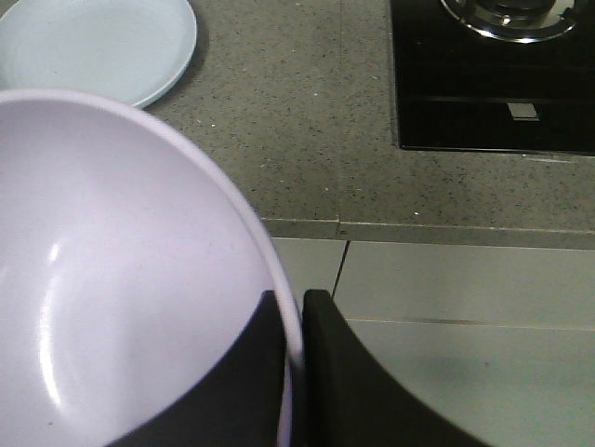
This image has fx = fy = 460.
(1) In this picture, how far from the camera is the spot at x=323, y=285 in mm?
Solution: 603 millimetres
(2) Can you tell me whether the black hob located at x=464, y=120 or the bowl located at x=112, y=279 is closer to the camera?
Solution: the bowl
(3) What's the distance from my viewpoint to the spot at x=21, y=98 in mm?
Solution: 121 millimetres
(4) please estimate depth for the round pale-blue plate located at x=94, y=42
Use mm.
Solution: 524 millimetres
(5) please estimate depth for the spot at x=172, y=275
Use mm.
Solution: 151 millimetres
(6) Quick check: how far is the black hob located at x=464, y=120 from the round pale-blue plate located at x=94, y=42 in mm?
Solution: 420 millimetres
